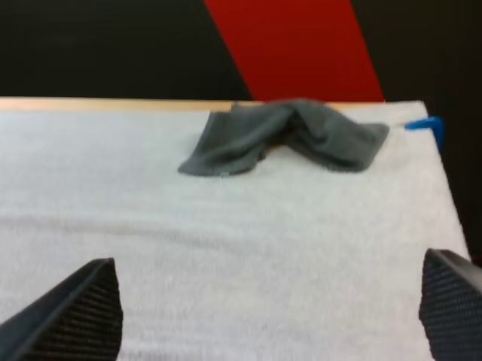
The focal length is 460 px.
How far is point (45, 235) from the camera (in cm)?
54.4
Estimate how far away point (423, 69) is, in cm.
92.7
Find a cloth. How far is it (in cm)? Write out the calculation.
Pixel: (236, 138)
Edges: (199, 139), (387, 133)
Size in pixels = √((387 − 199)² + (139 − 133)²) = 188 px
True size ≈ 26.3 cm
Depth = focal length × true size ÷ size in pixels = 460 × 26.3 ÷ 188 = 64.4 cm
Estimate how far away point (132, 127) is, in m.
0.727
